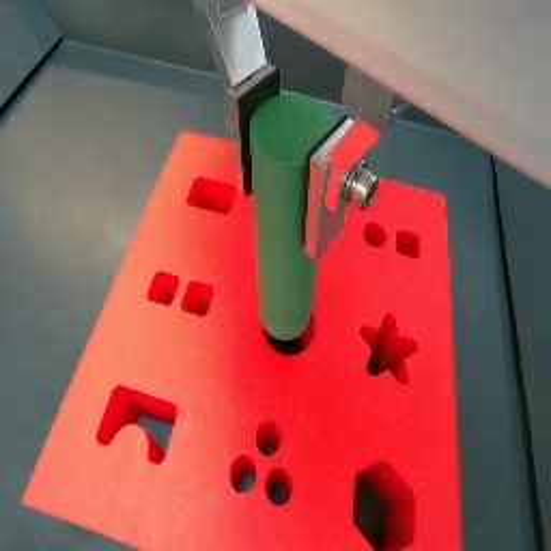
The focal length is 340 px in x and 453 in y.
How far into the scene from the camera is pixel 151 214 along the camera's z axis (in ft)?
0.84

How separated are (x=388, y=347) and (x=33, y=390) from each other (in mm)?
259

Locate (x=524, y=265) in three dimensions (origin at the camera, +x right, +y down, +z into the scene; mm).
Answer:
(218, -6, 285)

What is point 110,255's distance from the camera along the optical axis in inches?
11.72

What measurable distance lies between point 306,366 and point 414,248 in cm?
11.8

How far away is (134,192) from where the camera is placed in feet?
1.08

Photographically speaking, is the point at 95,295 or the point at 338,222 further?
the point at 95,295

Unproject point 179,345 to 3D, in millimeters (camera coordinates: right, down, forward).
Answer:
(-57, 33, 212)

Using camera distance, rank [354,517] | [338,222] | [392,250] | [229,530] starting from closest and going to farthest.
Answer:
[338,222] → [229,530] → [354,517] → [392,250]

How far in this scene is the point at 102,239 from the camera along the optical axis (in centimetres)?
30.4

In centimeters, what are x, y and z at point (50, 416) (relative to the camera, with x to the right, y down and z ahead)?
(-15.7, 7.6, 23.9)

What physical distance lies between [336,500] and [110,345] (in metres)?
0.15

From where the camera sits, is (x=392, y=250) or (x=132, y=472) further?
(x=392, y=250)

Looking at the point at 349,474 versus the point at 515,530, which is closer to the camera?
the point at 349,474

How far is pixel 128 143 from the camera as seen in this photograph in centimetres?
35.7

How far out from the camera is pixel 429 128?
380 mm

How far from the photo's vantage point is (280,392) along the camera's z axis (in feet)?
0.66

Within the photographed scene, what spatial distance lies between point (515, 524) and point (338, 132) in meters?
0.24

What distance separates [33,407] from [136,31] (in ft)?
1.10

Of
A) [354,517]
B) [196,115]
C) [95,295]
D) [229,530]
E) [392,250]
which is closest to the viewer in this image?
[229,530]

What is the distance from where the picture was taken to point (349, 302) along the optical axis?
0.23 meters

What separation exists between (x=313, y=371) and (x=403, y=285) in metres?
0.08

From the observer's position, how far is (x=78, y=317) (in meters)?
0.27
